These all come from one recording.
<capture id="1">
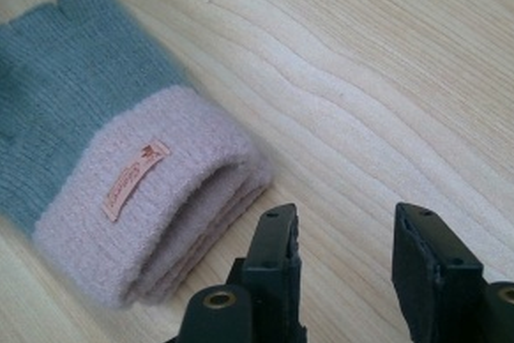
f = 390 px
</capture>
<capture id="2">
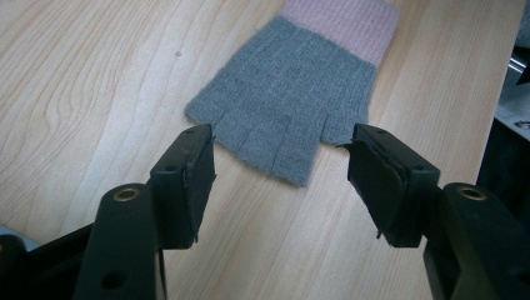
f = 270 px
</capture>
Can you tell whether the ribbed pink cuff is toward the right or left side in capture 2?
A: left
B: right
B
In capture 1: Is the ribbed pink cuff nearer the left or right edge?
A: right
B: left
B
